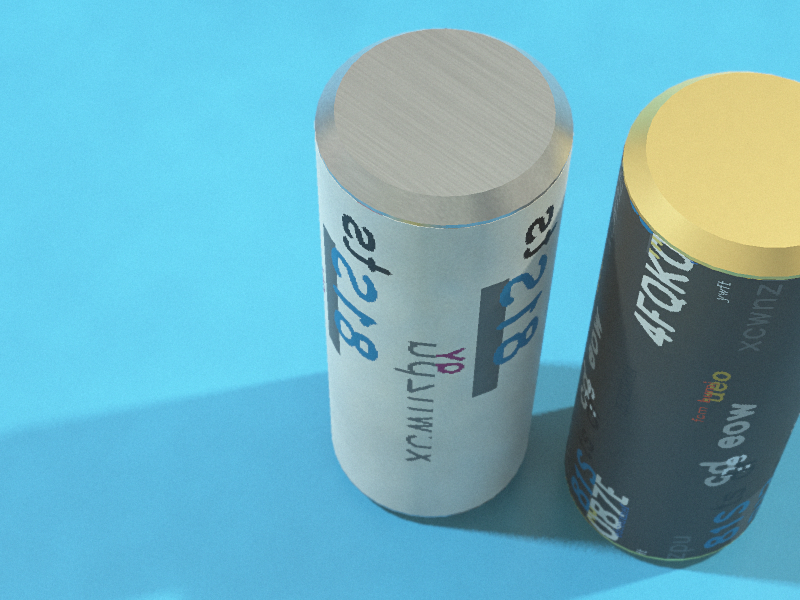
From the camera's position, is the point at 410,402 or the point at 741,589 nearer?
the point at 410,402

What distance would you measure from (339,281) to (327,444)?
9.5cm

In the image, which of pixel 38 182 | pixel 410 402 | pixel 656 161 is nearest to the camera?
pixel 656 161

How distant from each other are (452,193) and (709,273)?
52 mm

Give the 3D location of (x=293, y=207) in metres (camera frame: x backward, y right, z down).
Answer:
(-0.474, -0.032, -0.028)

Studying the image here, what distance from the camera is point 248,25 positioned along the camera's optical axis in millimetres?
516

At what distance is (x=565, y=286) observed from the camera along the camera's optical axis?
0.458m

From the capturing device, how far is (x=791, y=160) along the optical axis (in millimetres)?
312

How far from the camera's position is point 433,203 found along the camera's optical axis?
30.7 cm

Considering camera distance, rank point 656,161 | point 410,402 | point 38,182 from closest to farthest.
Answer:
point 656,161, point 410,402, point 38,182

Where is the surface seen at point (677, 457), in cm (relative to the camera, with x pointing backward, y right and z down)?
(-36.1, 6.4, 3.6)

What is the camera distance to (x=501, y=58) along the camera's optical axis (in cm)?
32.7

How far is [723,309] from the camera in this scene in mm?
311

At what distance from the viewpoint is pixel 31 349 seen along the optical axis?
444 mm

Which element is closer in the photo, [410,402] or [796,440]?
[410,402]

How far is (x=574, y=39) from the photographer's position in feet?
1.686

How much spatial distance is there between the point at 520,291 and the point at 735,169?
0.176ft

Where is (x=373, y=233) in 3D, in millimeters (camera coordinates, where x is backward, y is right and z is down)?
(-316, -5, -13)

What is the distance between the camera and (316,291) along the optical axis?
456mm

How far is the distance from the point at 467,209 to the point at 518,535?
13.4 centimetres

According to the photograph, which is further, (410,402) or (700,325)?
(410,402)

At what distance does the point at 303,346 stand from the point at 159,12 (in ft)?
0.462

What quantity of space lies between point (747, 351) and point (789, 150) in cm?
4.2
